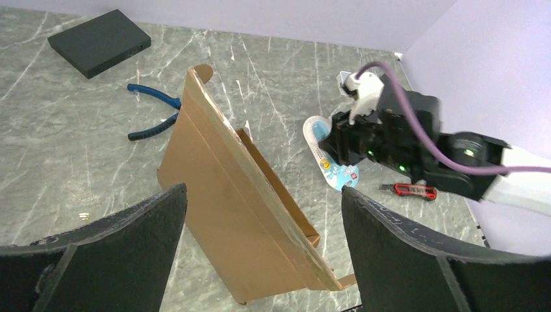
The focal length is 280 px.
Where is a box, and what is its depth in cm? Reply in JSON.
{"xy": [251, 229], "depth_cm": 33.0}
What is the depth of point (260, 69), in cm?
72.5
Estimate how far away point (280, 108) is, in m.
0.694
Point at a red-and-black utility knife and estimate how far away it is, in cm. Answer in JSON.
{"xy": [429, 196], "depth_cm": 73.3}
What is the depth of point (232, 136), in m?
0.278
